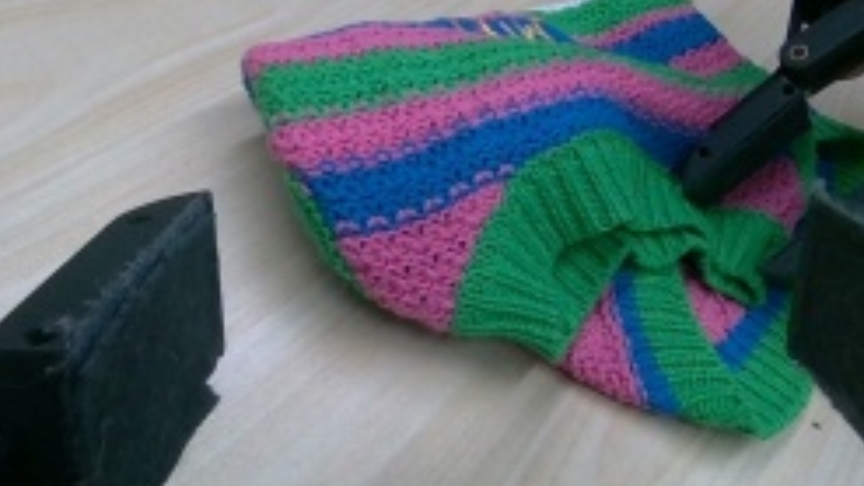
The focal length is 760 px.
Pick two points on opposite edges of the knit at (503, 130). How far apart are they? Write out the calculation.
Real span ≈ 14.7 cm
Opposite edges: (272, 43), (785, 238)
Apparent span = √((785 − 272)² + (238 − 43)²) = 549 px
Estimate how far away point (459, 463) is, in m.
0.156
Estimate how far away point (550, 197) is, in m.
0.179
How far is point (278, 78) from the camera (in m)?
0.181
